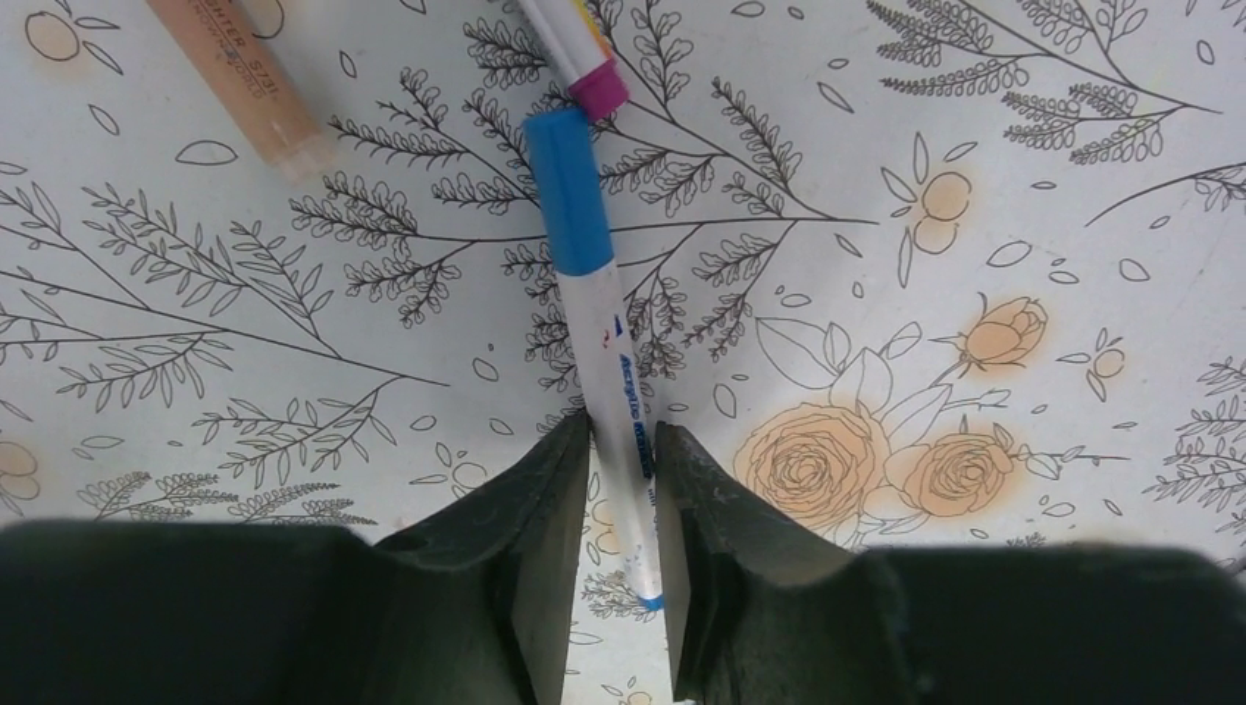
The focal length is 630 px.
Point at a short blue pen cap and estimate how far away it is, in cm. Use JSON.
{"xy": [560, 138], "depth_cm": 11.5}
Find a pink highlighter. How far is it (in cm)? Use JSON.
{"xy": [578, 47], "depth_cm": 11.3}
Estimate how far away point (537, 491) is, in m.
0.097
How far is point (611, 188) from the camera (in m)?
0.129
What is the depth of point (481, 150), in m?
0.125
